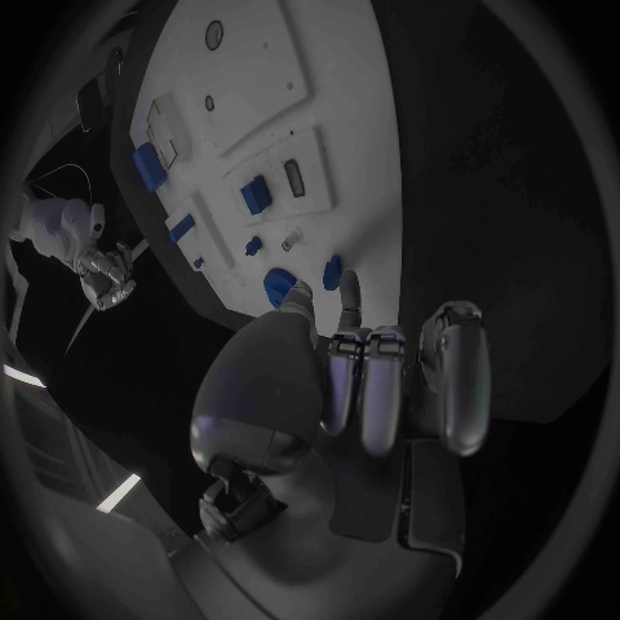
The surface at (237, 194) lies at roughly 15 cm from the camera.
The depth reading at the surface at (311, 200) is 13 cm.
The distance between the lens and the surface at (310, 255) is 18 cm.
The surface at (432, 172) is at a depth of 9 cm.
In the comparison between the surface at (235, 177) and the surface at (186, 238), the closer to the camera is the surface at (235, 177).
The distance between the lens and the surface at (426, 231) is 11 cm.
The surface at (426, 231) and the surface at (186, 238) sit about 34 cm from each other.
